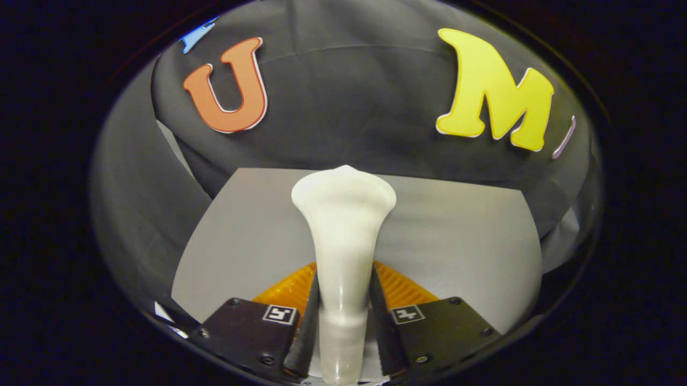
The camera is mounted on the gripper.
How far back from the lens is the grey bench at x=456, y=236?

~13.1 cm.

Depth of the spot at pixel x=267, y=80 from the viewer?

~25.2 cm.

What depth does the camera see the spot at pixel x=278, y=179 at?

~20.4 cm.

